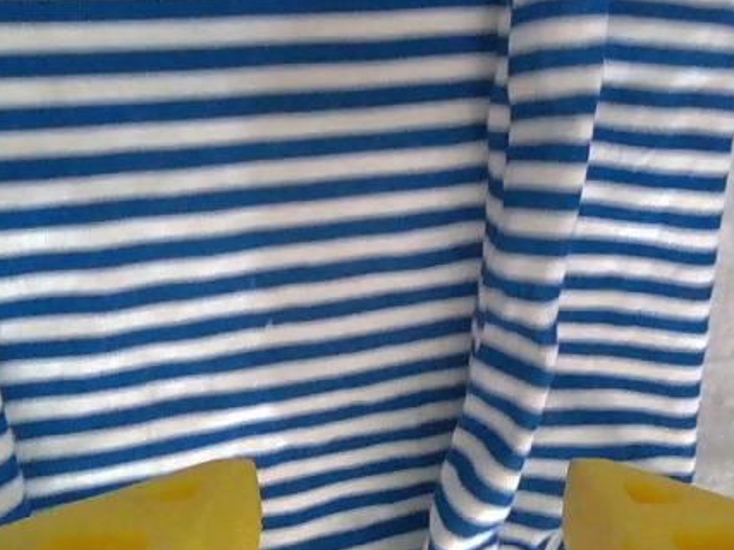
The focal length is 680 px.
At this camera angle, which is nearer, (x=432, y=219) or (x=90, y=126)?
(x=90, y=126)

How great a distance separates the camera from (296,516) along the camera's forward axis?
176mm

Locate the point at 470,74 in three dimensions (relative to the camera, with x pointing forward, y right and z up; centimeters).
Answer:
(14.2, 2.2, 4.3)

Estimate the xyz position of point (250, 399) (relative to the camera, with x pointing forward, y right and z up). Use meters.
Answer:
(0.160, -0.027, -0.029)

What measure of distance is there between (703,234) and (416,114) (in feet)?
0.252

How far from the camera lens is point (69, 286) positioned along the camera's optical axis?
0.141m

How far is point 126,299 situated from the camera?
0.475 feet

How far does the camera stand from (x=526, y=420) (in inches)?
5.65

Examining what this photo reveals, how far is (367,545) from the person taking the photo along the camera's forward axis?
185mm

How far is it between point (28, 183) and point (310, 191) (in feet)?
0.179

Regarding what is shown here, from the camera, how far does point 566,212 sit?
0.131 metres

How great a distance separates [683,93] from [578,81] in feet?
0.123

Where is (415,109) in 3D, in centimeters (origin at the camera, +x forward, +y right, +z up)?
(14.2, 1.0, 3.5)

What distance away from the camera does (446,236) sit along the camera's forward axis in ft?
0.508

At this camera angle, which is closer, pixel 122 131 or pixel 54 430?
pixel 122 131

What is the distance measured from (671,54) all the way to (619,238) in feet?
0.143

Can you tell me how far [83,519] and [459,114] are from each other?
10.6cm

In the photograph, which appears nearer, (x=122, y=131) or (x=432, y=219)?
(x=122, y=131)

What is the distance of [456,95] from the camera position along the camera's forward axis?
0.468 ft

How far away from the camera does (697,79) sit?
145 millimetres

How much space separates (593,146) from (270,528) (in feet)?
0.404
